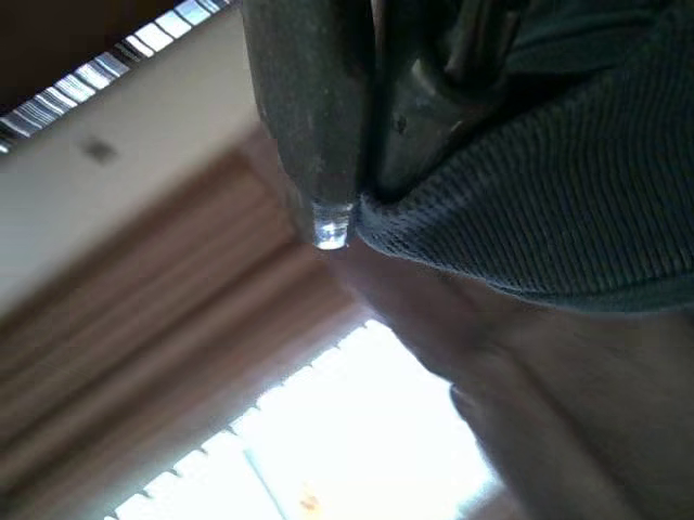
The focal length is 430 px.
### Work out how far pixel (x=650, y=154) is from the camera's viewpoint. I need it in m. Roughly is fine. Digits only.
0.06

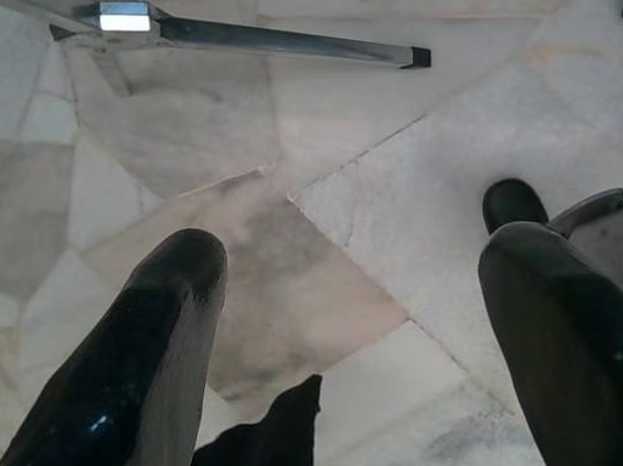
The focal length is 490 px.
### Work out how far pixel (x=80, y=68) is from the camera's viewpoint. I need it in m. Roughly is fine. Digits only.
0.70

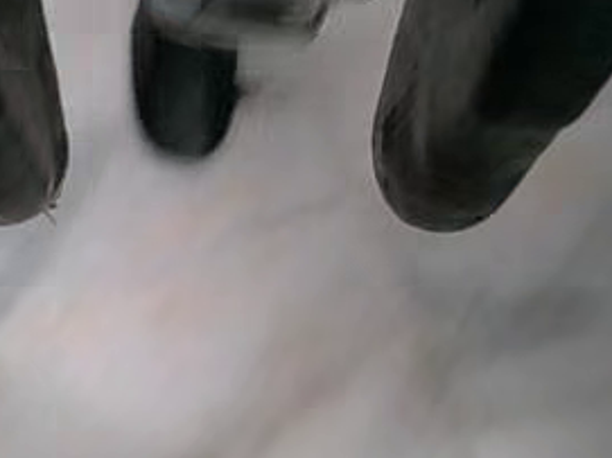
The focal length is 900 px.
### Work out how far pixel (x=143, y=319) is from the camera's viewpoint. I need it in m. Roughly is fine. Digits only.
0.58

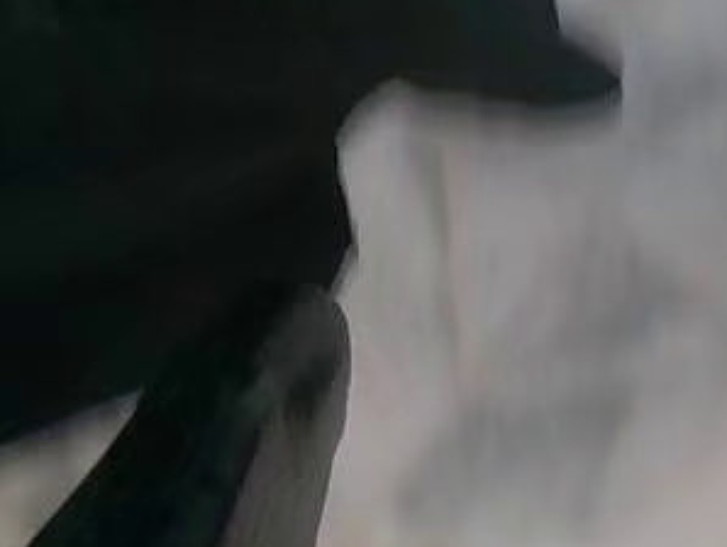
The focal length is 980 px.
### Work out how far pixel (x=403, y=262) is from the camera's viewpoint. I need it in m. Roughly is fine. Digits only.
0.69

